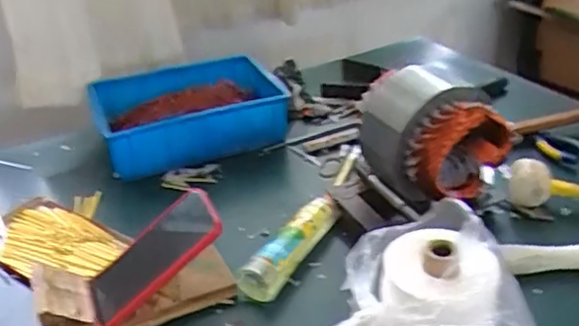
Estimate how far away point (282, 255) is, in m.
0.723
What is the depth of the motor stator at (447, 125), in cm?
75.4
